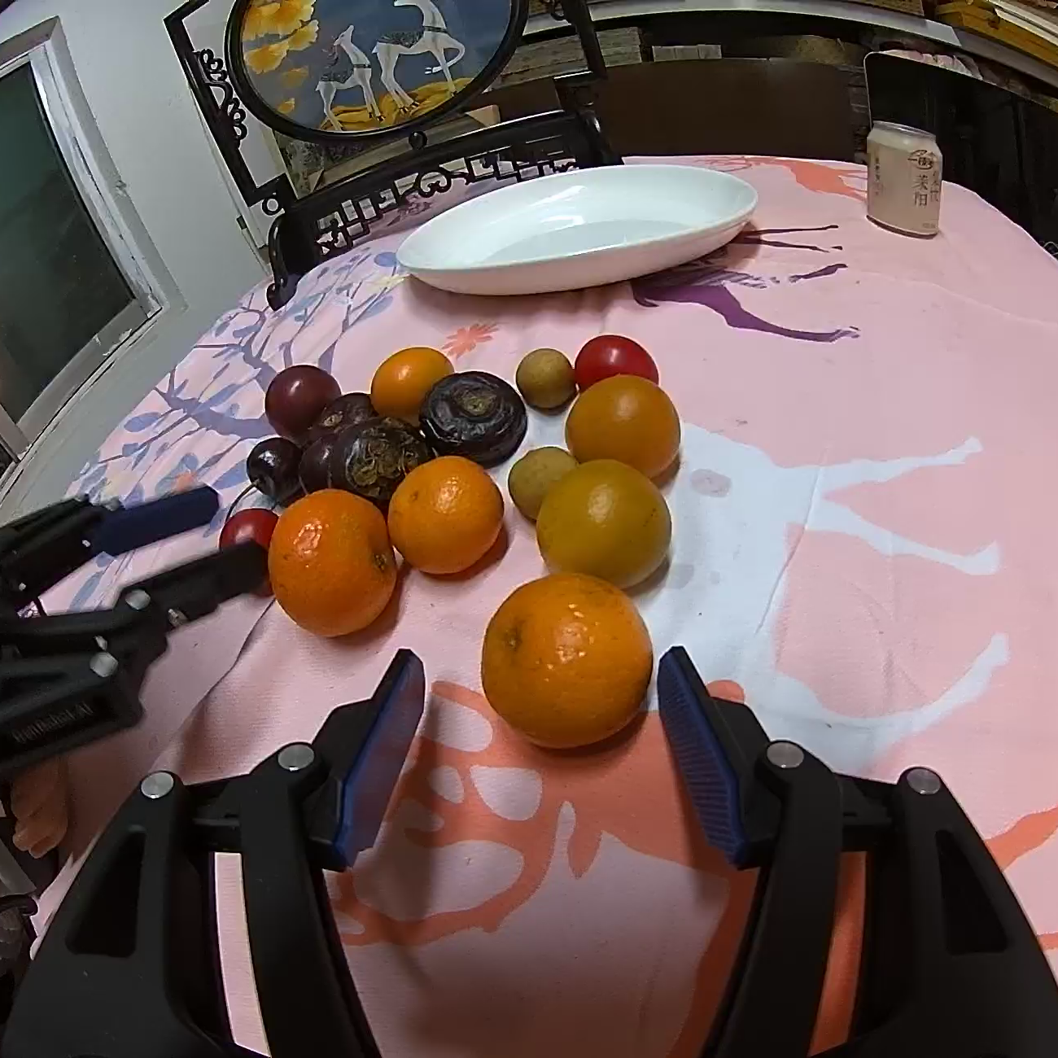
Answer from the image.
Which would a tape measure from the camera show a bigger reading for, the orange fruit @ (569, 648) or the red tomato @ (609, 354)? the red tomato
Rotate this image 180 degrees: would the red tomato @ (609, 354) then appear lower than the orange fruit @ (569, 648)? yes
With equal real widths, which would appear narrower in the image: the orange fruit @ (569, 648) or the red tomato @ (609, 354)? the red tomato
